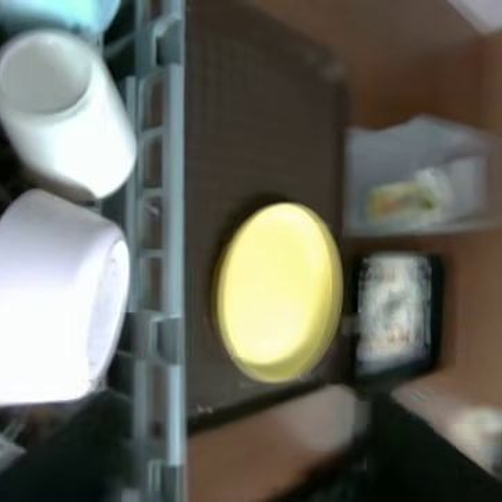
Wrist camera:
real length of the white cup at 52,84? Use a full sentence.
At full length, the white cup at 52,84 measures close to 3.9 inches.

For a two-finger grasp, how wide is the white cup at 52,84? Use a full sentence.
The physical width of the white cup at 52,84 comes out to 2.4 inches.

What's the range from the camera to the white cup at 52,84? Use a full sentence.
From the look of it, the white cup at 52,84 is 8.7 inches from the camera.

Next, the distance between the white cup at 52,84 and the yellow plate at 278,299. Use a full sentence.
The segment joining the white cup at 52,84 and the yellow plate at 278,299 has a length of 13.1 inches.

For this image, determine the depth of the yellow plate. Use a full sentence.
In this image, the depth of the yellow plate is roughly 19.5 inches.

